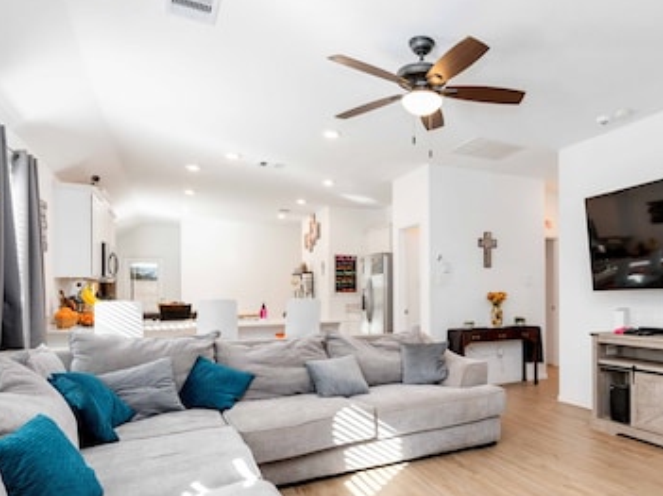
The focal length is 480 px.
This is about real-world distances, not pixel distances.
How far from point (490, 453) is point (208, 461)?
2058 mm

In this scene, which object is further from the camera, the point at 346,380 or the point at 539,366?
the point at 539,366

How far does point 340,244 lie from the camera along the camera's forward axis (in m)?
8.46

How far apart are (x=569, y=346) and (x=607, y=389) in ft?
3.03

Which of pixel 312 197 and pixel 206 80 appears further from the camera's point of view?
pixel 312 197

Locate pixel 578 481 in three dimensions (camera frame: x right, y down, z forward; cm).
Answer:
(151, 144, 256)

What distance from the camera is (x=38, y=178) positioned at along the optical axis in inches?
184

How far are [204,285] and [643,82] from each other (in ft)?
28.6

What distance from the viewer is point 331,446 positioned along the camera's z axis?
293 cm

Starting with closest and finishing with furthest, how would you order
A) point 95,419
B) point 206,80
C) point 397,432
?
point 95,419
point 397,432
point 206,80

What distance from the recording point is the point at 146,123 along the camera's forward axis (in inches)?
199

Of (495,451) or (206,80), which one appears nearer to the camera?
(495,451)

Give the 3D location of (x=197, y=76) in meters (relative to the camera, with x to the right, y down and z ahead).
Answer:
(-0.90, -1.20, 3.89)

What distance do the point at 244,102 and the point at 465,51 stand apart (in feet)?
7.33

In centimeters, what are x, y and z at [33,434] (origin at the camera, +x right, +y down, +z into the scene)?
(-92, 61, 170)

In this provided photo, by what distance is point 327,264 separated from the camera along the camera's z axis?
8422mm

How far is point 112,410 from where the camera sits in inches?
112

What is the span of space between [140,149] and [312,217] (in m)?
4.11

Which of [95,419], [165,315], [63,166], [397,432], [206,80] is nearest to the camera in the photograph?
[95,419]

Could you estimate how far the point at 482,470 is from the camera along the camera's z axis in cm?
288

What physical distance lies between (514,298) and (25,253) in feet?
16.0

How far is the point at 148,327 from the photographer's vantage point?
19.2 ft

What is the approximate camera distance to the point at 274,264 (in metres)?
10.7
